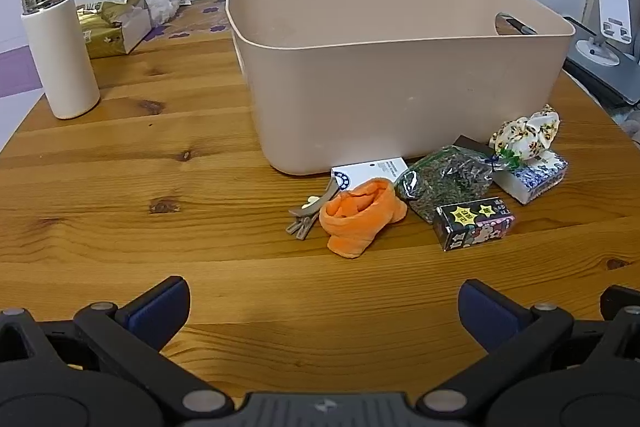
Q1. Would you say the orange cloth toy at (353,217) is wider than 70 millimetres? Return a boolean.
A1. False

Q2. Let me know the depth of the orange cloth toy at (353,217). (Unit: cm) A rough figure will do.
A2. Somewhere near 26 centimetres.

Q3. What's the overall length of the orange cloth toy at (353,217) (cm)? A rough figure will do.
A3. It measures roughly 6 centimetres.

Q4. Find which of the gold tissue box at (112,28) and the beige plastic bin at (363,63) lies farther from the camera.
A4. The gold tissue box lies farther out.

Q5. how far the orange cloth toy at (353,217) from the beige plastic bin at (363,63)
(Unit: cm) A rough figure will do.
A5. I get 10 centimetres.

